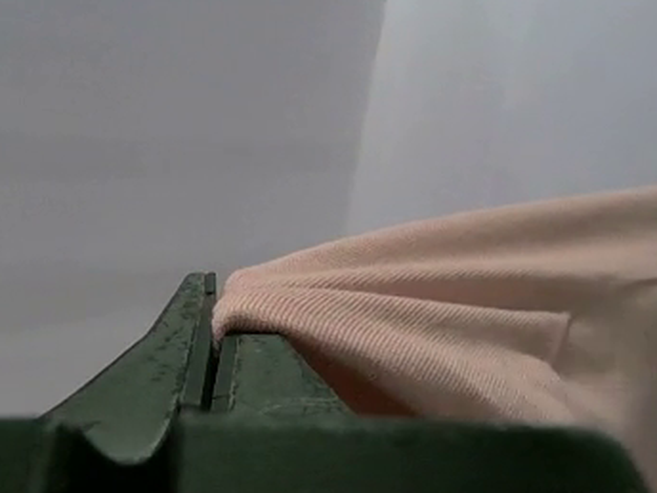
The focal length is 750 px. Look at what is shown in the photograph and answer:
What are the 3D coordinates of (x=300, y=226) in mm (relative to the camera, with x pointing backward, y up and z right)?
(-1200, 33, -46)

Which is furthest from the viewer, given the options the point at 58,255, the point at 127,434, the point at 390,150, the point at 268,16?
the point at 390,150

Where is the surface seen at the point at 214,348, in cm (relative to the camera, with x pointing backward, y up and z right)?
(-10.5, -1.4, -1.6)

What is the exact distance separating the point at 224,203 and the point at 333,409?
3.295 feet

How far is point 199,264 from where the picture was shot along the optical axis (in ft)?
3.533

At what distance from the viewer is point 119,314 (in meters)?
1.005

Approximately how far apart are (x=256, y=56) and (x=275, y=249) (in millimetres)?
306

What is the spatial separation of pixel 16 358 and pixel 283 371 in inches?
35.93

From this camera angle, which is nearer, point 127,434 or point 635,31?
point 127,434

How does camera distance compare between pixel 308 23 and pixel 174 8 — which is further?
pixel 308 23

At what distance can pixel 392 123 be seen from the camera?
1.199 meters

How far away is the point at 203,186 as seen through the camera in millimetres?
1037

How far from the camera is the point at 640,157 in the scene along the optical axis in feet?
3.128

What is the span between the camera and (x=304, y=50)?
3.584ft

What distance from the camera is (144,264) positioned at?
1009 millimetres

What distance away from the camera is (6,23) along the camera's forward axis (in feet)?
2.552

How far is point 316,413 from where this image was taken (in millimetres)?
82

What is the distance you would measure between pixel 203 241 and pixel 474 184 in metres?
0.400

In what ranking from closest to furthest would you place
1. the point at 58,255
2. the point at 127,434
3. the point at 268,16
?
the point at 127,434 < the point at 58,255 < the point at 268,16

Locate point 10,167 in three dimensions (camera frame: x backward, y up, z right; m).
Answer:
(-0.832, 0.091, -0.367)

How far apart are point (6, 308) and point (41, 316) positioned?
1.94 inches

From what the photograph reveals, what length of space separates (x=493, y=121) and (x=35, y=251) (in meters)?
0.648

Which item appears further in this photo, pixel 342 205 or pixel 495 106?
pixel 342 205
